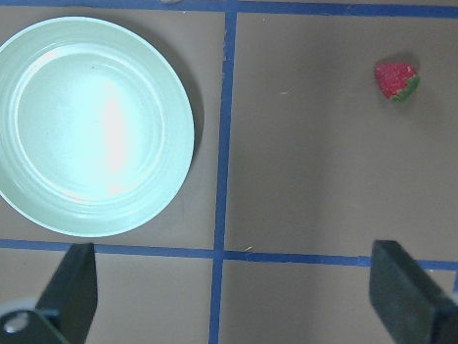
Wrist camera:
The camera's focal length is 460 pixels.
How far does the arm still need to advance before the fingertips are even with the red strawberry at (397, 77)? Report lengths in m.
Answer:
0.230 m.
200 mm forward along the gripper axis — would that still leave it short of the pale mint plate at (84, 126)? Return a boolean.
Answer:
True
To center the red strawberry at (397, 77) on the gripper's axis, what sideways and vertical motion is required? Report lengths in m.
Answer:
0.144 m to the right and 0.044 m up.
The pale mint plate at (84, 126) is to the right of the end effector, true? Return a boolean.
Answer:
False
